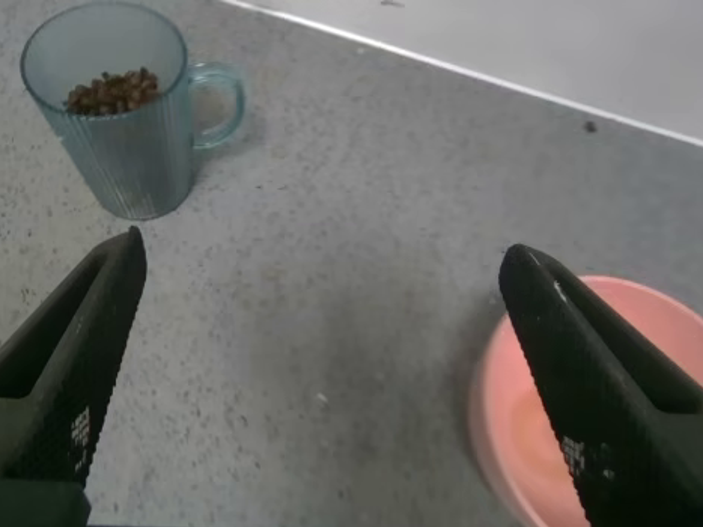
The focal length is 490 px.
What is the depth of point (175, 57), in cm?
27.2
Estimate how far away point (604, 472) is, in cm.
8.2
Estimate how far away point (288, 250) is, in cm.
33.6
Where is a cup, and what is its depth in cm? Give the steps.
Pixel: (131, 148)
Endpoints: (74, 161), (177, 27)
Apparent size = √((177 − 74)² + (161 − 27)²) = 169 px
True size ≈ 9.3 cm
Distance = focal length × true size ÷ apparent size = 490 × 9.3 ÷ 169 = 27.0 cm
